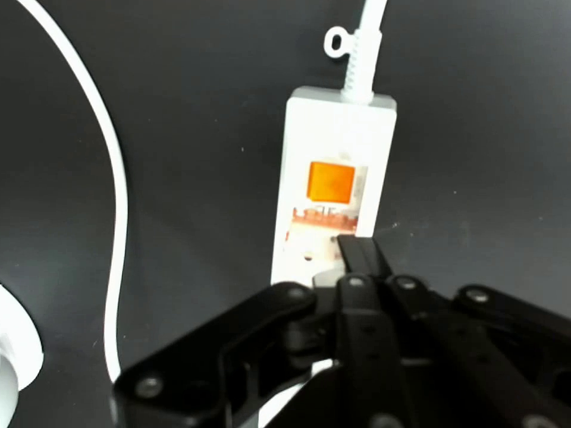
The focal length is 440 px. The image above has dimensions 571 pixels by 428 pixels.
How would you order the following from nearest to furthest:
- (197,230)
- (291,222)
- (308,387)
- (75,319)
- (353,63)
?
(308,387), (353,63), (291,222), (197,230), (75,319)

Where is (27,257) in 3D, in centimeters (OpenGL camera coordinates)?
(-18.9, -3.2, -31.6)

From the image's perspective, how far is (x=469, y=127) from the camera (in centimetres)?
23.0

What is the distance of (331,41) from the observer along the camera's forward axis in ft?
0.73

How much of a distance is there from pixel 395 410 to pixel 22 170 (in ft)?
0.96

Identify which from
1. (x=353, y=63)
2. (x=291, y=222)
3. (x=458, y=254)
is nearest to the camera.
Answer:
(x=353, y=63)

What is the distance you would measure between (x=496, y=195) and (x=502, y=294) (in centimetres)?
13.6

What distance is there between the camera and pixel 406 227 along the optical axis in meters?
0.26

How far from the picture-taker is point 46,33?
0.801ft

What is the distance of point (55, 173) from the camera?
281mm

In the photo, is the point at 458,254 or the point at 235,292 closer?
the point at 458,254

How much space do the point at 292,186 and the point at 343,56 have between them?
0.234 feet

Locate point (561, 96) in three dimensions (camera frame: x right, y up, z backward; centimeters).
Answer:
(13.5, 5.8, -21.6)

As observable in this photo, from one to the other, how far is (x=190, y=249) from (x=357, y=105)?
14.9 centimetres

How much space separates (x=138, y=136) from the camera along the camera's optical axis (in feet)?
0.86

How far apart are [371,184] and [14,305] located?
0.29 meters

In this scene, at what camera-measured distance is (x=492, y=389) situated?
0.08 meters

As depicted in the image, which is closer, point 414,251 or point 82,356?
point 414,251

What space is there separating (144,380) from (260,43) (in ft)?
0.61

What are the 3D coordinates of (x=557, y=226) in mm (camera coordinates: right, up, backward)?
(151, -7, -245)

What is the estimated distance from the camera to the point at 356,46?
0.20 m

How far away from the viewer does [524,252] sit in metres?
0.25

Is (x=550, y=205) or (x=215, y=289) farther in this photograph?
(x=215, y=289)
